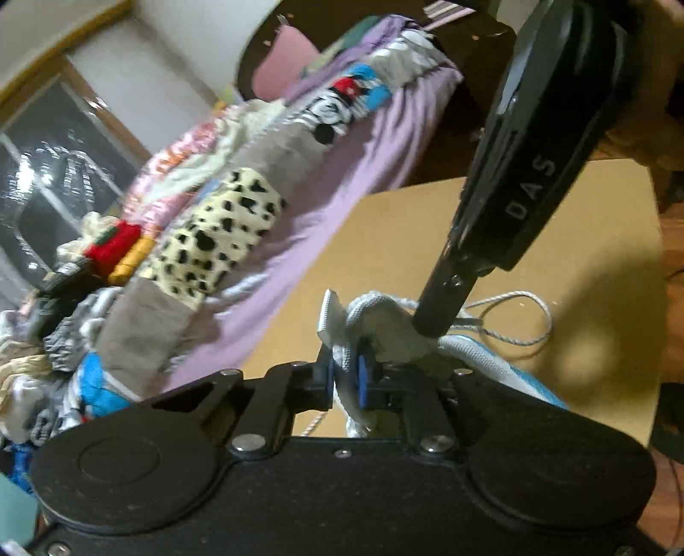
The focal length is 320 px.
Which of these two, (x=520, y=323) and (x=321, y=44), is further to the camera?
(x=321, y=44)

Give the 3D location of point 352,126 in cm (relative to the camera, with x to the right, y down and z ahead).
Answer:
(2.4, -37.6, 74.2)

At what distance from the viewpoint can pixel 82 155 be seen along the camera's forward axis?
5.473 feet

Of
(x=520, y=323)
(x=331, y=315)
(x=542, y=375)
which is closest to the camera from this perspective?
(x=331, y=315)

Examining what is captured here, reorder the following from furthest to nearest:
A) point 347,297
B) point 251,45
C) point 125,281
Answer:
1. point 251,45
2. point 125,281
3. point 347,297

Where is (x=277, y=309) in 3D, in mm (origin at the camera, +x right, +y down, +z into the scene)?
(-118, 60, 565)

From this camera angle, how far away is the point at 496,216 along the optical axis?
8.0 cm

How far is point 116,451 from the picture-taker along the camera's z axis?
0.152 ft

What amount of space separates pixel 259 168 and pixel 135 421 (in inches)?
24.13

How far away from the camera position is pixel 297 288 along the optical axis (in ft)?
1.747

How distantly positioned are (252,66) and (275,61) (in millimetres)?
363

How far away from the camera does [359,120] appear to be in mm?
755

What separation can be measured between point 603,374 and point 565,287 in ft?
0.294

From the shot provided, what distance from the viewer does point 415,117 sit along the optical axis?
82.9cm

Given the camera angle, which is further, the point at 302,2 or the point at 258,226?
the point at 302,2

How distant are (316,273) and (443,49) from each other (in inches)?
40.70

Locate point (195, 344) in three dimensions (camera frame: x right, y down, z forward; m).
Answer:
(-0.256, 0.117, 0.502)

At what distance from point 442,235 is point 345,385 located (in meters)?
0.307

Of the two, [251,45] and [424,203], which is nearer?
[424,203]

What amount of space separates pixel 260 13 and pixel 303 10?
41.6 cm

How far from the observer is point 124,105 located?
1824 millimetres

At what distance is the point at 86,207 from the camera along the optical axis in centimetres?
172.6

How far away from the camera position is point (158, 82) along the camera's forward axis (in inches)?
77.77
